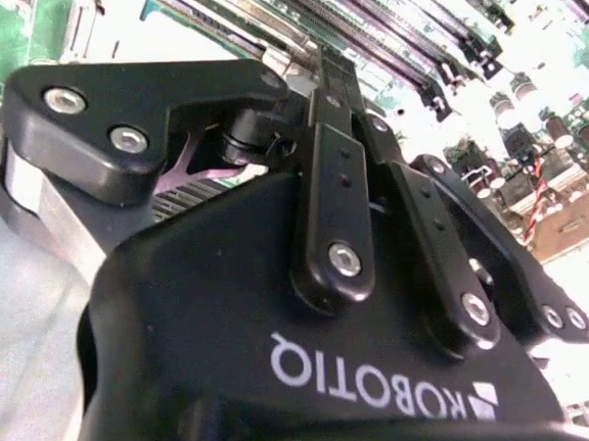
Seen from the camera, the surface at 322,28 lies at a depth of 13.7 cm.
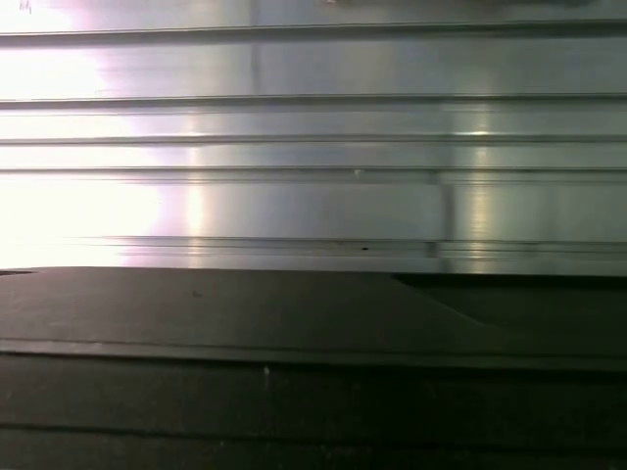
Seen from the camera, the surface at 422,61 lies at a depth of 21.6 cm.
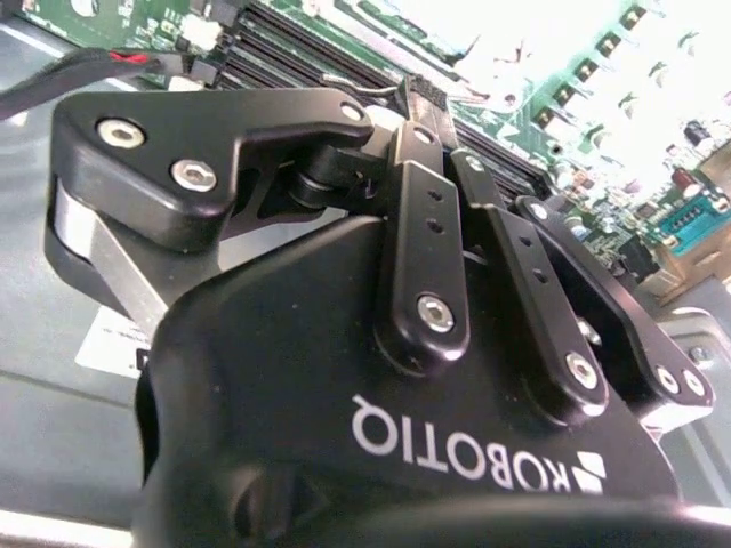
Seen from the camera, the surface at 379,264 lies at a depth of 7.7 cm.
